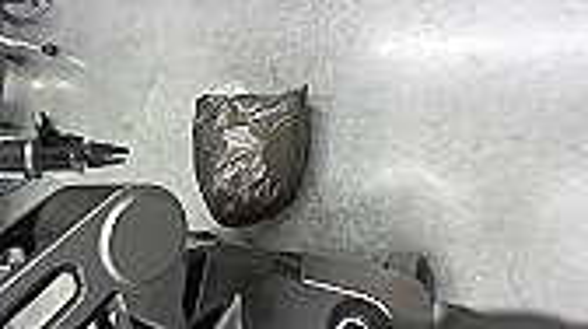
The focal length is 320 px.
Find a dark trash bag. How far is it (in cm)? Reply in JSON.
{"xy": [253, 127], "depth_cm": 68.9}
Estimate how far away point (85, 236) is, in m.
0.337
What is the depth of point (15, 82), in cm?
205.2
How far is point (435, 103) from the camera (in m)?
0.667
